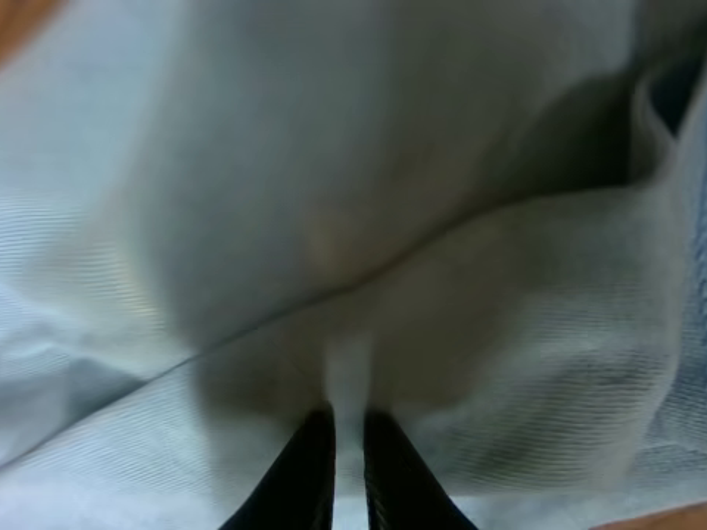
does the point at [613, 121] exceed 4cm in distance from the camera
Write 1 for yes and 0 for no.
1
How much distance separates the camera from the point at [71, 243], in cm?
10.4cm
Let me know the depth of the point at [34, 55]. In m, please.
0.086m
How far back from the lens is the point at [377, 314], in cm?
10.1cm
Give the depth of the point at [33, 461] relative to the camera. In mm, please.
128mm
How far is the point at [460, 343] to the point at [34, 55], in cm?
9.9cm
